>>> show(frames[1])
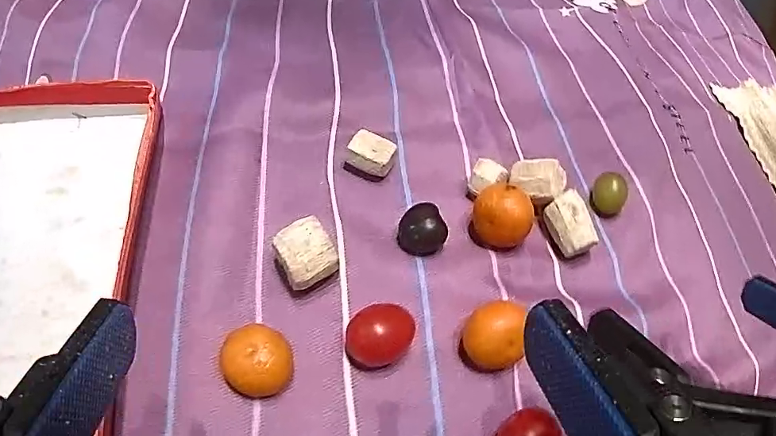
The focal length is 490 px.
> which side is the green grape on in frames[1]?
right
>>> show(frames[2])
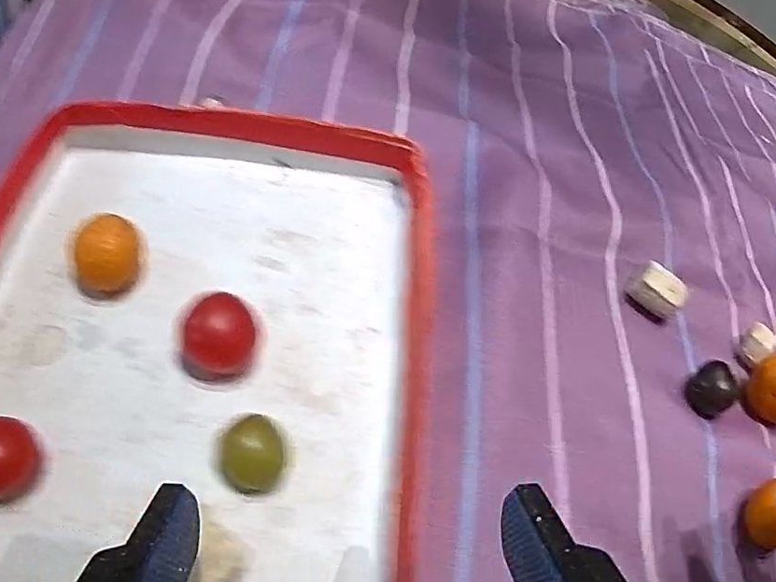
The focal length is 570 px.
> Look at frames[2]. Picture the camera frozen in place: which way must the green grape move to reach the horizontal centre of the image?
right
